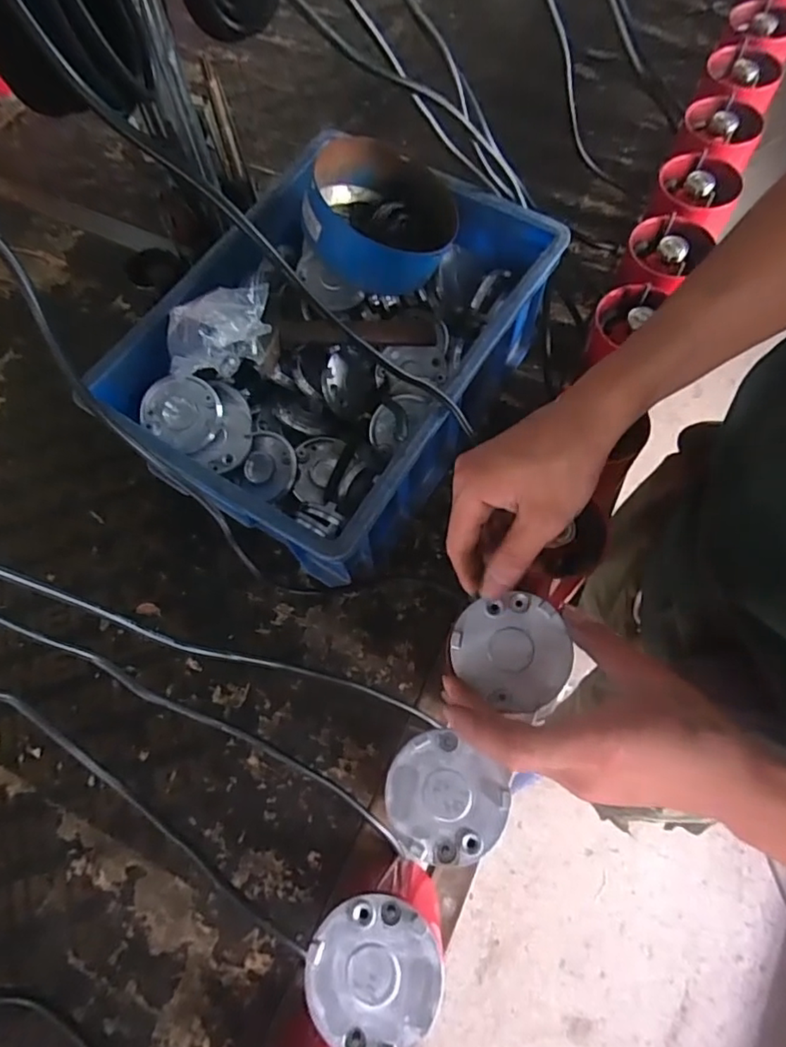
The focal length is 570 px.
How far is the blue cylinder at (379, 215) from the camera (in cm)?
56.4
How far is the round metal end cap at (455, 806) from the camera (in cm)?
34.5
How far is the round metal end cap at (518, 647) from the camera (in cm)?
36.5
